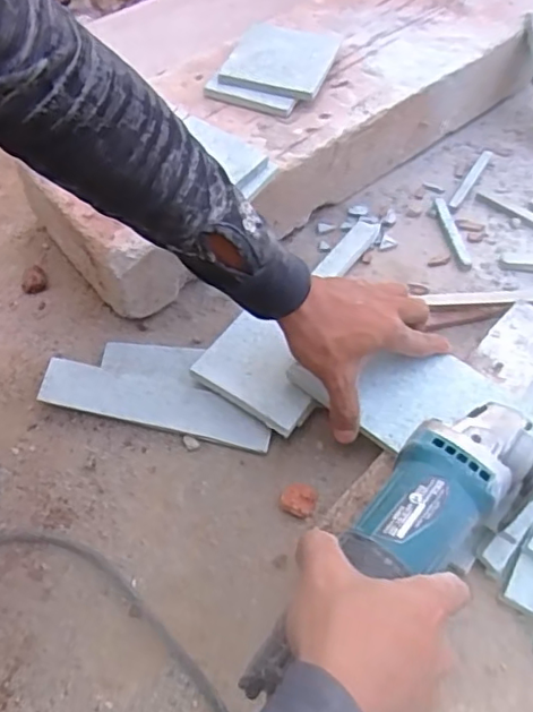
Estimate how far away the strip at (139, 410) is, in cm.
55.3
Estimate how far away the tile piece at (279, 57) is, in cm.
66.5
